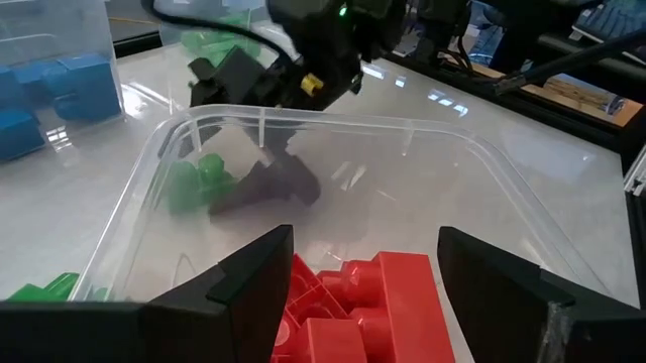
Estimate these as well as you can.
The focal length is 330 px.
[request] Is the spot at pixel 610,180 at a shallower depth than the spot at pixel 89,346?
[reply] No
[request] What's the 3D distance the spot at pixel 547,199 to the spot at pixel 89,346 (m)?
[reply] 0.494
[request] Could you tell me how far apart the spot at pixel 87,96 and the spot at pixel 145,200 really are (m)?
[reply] 0.299
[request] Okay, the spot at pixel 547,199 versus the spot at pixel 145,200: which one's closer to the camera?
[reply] spot at pixel 145,200
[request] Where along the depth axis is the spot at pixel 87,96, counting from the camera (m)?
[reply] 0.361
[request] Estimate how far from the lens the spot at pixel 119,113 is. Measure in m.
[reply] 0.401
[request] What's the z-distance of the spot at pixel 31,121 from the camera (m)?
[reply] 0.325
